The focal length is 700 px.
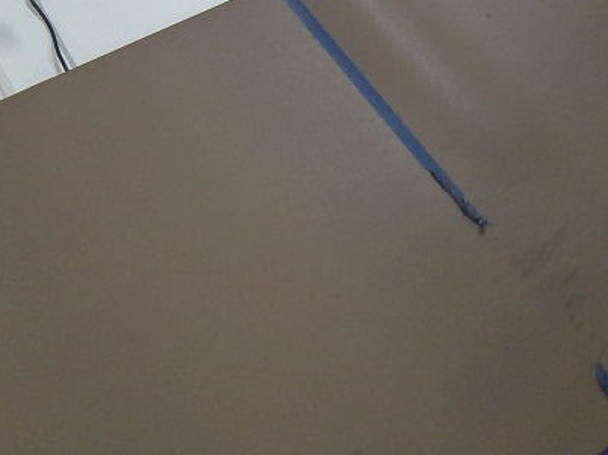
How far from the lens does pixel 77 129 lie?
47.8 cm

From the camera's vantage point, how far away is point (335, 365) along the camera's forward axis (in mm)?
413

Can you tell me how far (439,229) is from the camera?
45.3 centimetres

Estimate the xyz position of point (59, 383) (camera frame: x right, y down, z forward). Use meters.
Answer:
(-0.137, 0.087, 0.405)

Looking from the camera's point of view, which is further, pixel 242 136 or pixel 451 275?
pixel 242 136

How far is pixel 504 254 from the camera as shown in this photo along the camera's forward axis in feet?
1.463

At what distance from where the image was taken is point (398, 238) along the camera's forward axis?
44.9cm

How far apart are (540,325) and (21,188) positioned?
1.106ft

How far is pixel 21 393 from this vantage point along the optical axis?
1.319 ft

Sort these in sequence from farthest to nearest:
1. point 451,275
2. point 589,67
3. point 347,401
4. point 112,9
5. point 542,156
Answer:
point 112,9, point 589,67, point 542,156, point 451,275, point 347,401

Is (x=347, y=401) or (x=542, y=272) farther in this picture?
(x=542, y=272)

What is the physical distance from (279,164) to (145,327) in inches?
5.36

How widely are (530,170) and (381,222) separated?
0.112 meters

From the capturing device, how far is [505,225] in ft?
1.490

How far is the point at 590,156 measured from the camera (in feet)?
1.573

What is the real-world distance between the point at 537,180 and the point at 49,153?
12.85 inches

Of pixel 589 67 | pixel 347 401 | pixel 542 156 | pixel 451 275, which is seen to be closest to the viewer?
pixel 347 401

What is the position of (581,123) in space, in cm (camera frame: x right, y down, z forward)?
(19.8, -7.4, 49.2)

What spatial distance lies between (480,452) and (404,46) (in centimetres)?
28.9

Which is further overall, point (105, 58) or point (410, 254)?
point (105, 58)

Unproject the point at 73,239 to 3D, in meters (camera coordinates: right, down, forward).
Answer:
(-0.143, 0.007, 0.443)

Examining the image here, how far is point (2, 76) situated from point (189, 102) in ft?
0.763

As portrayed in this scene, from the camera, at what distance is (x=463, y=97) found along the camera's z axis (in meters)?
0.498
